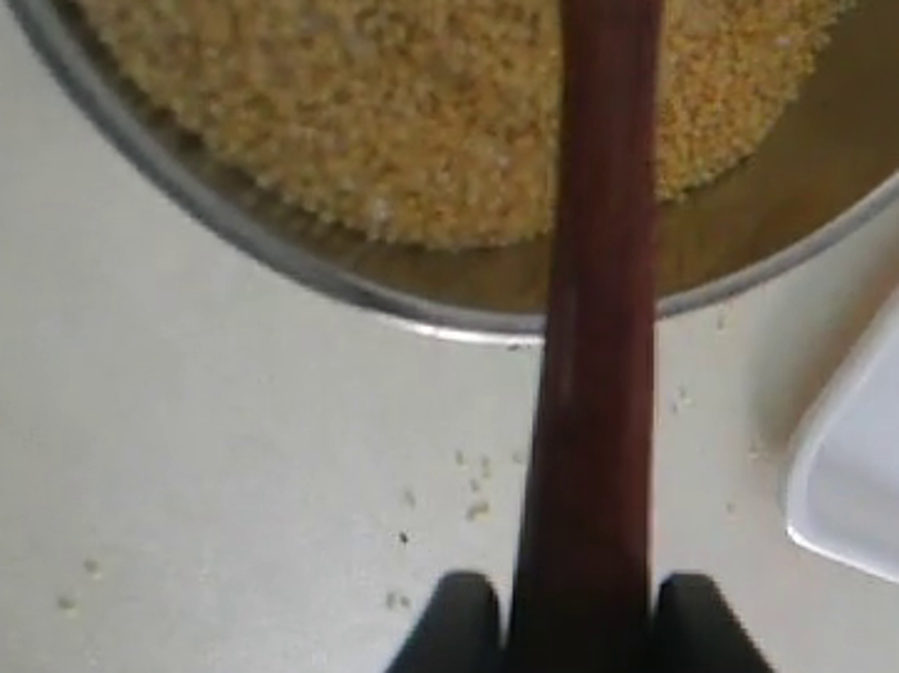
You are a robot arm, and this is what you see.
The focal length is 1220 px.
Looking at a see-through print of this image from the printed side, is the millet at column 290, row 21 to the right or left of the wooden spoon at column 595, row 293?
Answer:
Left
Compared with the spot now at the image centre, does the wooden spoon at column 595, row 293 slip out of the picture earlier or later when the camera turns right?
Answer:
Later
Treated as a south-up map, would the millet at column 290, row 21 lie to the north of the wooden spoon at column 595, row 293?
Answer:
No
